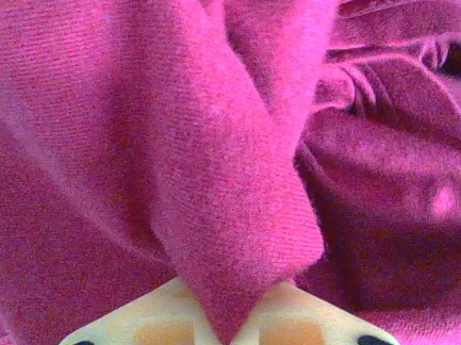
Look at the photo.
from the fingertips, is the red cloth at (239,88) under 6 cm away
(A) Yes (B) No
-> A
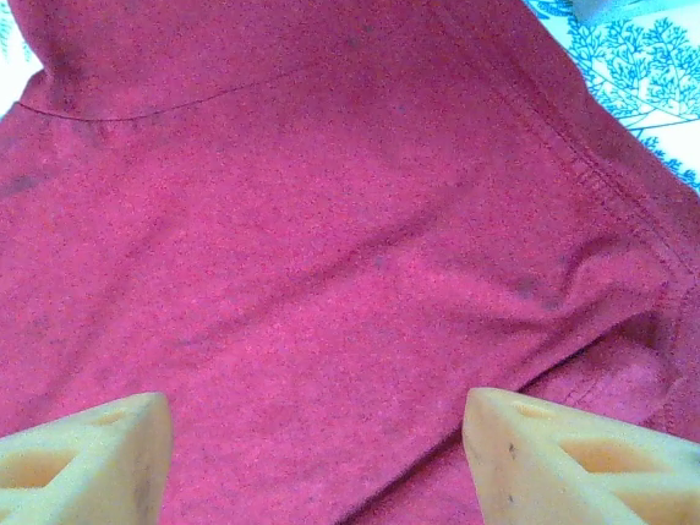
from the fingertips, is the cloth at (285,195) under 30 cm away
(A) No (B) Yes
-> B
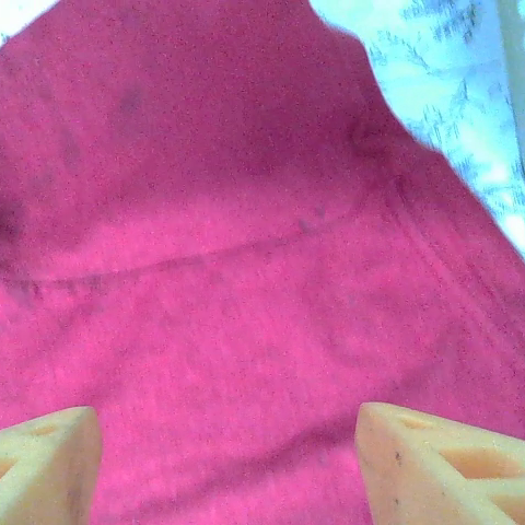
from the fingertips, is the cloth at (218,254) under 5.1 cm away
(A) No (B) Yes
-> A
